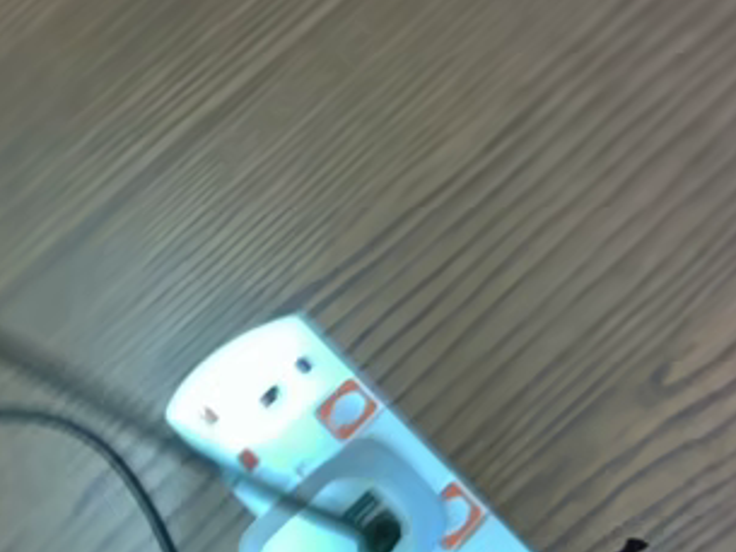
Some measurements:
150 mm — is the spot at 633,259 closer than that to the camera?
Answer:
no
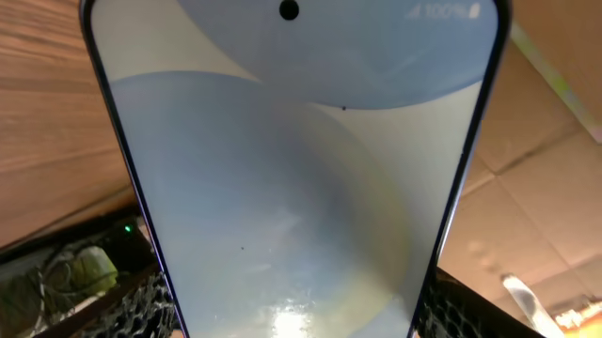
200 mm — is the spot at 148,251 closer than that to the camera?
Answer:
no
